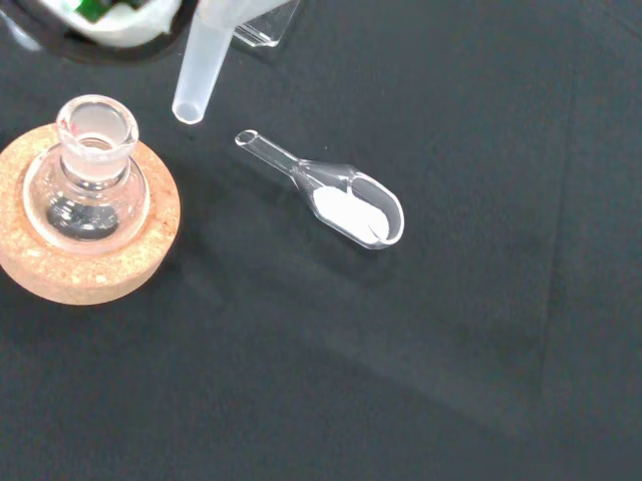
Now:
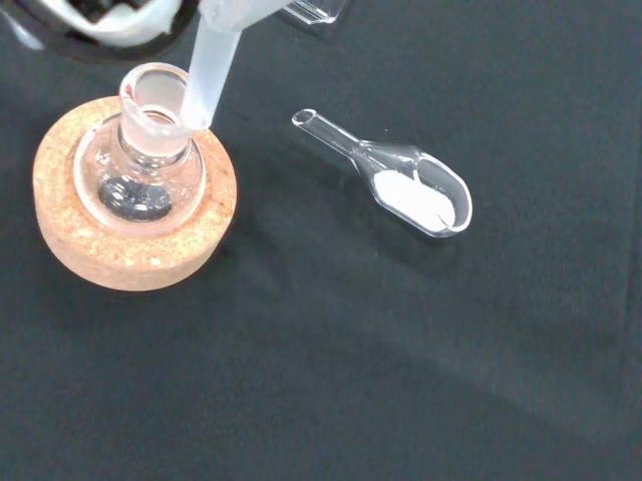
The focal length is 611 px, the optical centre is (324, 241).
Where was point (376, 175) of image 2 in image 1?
[315, 192]
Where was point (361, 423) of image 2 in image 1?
[298, 424]
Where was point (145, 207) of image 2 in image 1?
[93, 227]
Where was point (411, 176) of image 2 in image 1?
[347, 193]
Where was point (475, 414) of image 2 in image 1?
[405, 412]
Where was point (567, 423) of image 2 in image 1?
[489, 419]
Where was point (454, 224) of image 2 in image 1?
[388, 237]
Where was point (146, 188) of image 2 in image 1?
[92, 209]
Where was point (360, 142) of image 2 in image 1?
[299, 161]
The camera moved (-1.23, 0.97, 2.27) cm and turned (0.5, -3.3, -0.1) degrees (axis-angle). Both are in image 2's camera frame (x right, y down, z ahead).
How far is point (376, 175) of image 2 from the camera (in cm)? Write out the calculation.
Same point in image 1: (315, 192)
Lens distortion: small
With the camera's turn undone = (315, 192) rotated by (-0.5, 3.3, 0.1) degrees = (350, 197)
Disparity in x = 350 - 376 = -26 px
Pixels from centre = 350 - 324 = 26 px
Depth = (focal length * move right - pixels from centre * move ahead) / disparity = (611 * (-1.23) - 26 * 2.27) / (-26) = (-751.53 - 59.02) / (-26) = -810.55 / (-26) = 31.2 cm
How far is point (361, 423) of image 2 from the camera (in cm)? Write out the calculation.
Same point in image 1: (298, 424)
Lens distortion: small
With the camera's turn undone = (298, 424) rotated by (-0.5, 3.3, 0.1) degrees = (333, 430)
Disparity in x = 333 - 361 = -28 px
Pixels from centre = 333 - 324 = 9 px
Depth = (focal length * move right - pixels from centre * move ahead) / disparity = (611 * (-1.23) - 9 * 2.27) / (-28) = (-751.53 - 20.43) / (-28) = -771.96 / (-28) = 27.6 cm
